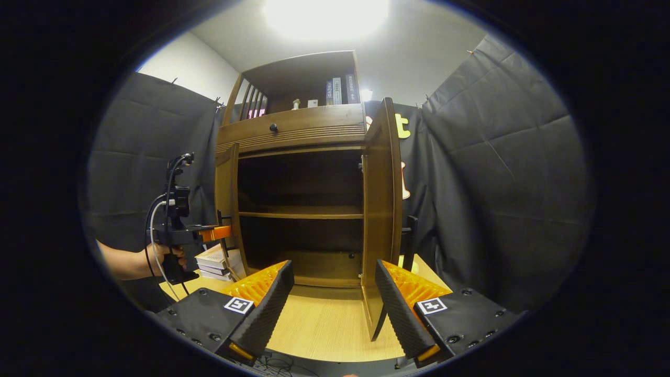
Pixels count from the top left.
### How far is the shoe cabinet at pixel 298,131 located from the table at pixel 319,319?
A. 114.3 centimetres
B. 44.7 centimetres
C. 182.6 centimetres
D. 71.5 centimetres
D

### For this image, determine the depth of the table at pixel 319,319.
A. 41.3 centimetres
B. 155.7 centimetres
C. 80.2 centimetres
A

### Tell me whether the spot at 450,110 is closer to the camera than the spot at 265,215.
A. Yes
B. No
B

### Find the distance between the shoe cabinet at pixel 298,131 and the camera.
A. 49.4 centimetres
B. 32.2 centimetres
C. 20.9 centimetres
A

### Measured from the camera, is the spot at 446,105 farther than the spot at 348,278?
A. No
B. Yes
B

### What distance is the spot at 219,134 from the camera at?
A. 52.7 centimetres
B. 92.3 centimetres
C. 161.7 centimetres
A

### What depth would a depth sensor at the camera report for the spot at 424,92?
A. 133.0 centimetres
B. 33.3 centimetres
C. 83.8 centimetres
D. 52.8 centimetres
A

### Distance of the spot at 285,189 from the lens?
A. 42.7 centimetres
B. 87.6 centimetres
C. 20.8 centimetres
B

